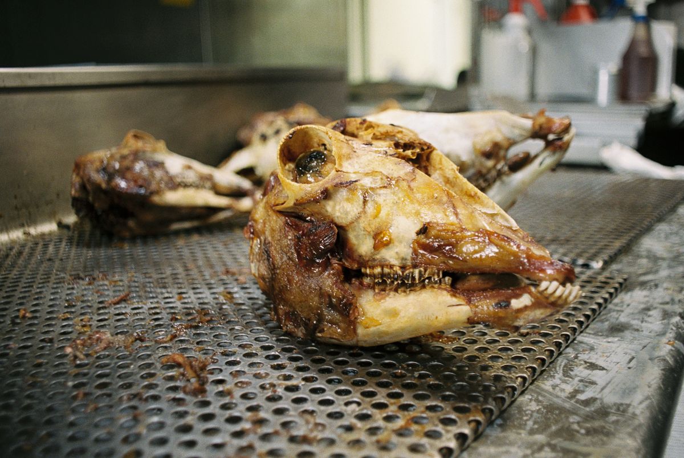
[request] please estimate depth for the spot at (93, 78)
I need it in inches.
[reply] 43.6 in.
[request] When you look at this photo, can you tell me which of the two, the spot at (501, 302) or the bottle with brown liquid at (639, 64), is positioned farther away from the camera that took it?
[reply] The bottle with brown liquid at (639, 64).
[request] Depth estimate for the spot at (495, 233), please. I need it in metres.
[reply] 0.660 m.
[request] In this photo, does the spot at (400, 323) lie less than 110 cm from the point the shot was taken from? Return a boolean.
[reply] True
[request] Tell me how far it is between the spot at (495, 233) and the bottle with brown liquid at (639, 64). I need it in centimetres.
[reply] 151.4 cm.
